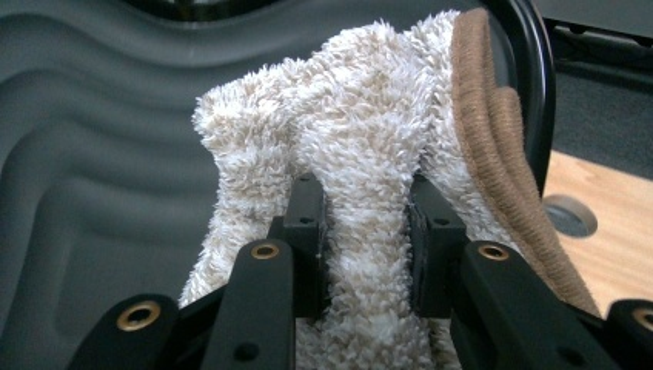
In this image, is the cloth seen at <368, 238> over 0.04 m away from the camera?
yes
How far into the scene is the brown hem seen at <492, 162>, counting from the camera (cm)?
around 9.6 cm
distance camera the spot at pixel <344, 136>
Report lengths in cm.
around 10.1 cm
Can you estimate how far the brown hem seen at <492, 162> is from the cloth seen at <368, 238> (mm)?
around 42 mm
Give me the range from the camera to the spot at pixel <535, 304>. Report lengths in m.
around 0.056 m
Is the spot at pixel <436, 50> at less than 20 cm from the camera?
yes
